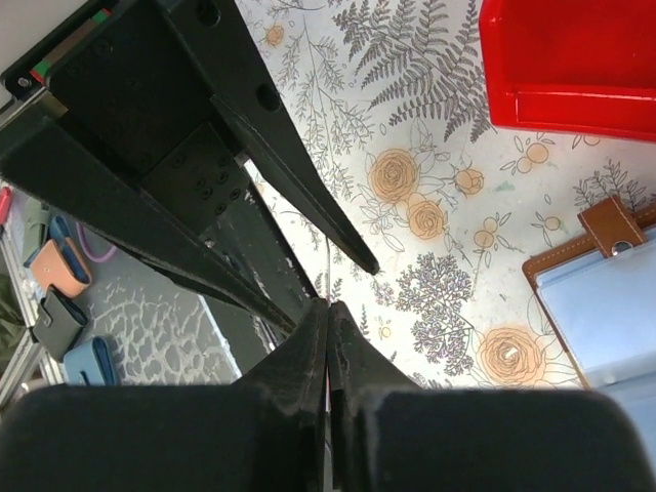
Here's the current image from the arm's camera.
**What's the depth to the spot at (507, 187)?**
Maybe 27.5 cm.

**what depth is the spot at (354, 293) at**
35.1 cm or so.

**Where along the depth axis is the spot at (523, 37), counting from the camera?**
The spot at (523, 37) sits about 22.0 cm away.

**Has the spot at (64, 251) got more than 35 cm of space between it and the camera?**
Yes

